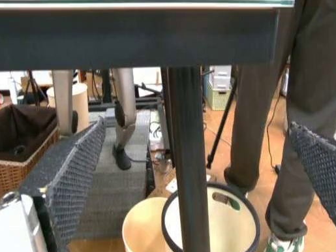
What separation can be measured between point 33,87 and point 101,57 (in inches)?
86.96

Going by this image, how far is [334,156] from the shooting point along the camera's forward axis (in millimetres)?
91

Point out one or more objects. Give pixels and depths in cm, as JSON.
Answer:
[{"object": "table leg", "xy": [189, 161], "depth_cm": 30.3}]

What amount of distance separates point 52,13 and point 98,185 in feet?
3.338

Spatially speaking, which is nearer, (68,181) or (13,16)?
(68,181)

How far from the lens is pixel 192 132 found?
29.2 cm

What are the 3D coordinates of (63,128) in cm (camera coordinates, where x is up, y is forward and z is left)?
(-1.0, 101.3, 50.2)

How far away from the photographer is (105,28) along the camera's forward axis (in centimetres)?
18.6

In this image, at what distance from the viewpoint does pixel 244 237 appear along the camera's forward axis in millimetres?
512

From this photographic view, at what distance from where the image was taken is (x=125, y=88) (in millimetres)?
993

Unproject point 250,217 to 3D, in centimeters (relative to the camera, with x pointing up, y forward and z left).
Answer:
(-16.3, 49.5, -19.8)

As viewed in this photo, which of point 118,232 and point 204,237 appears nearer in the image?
point 204,237

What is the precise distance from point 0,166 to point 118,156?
21.60 inches

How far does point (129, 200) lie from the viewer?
40.26 inches

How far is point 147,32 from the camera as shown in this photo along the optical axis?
191 mm

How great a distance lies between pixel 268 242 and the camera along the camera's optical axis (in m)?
0.888

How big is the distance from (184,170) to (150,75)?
2.053 m

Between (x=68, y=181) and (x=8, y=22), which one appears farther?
(x=8, y=22)
